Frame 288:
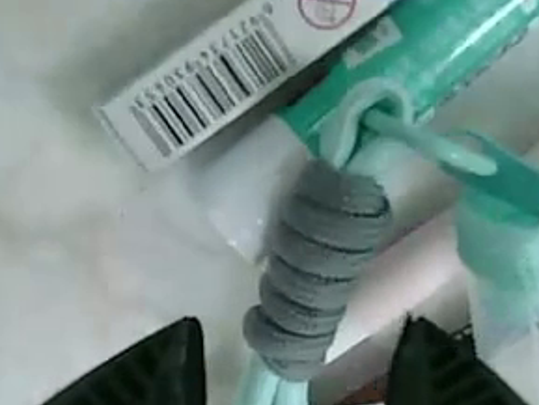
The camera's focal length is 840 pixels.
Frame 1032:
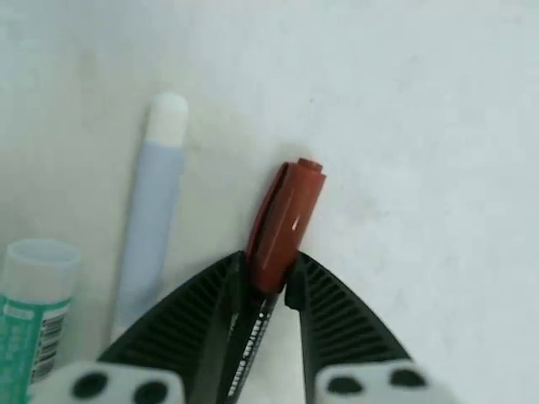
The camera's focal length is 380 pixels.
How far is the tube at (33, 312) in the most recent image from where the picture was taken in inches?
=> ~5.1in
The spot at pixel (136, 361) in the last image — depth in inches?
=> ~3.3in
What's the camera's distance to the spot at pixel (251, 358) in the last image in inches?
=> ~5.5in
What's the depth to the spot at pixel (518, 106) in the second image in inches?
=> ~5.6in
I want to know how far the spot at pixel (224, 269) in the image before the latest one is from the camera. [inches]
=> ~7.2in
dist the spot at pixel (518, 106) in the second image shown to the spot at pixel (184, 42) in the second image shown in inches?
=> ~4.9in
